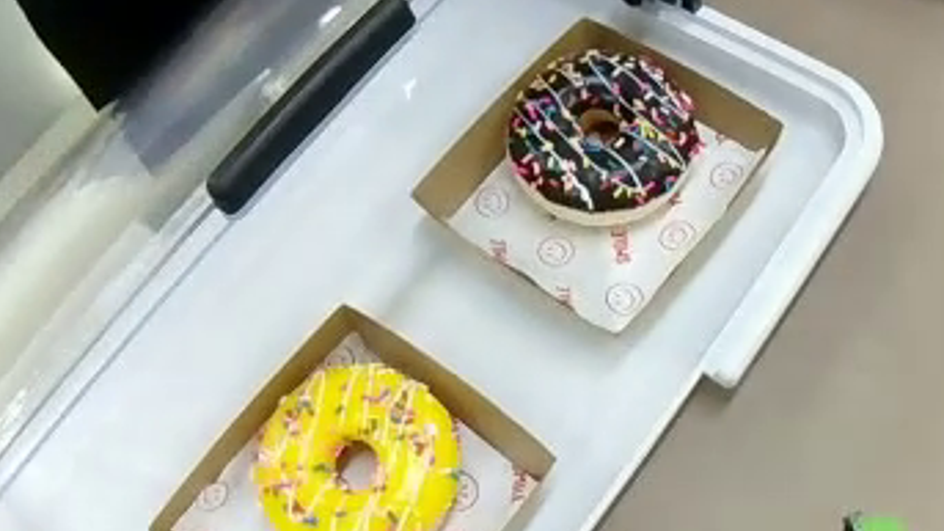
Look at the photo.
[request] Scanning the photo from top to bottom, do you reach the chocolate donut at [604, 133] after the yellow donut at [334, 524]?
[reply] no
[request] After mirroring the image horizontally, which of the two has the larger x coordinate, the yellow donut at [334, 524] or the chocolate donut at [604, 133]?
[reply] the yellow donut
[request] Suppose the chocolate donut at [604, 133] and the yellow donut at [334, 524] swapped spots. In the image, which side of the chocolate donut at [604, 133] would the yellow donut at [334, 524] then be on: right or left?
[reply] right
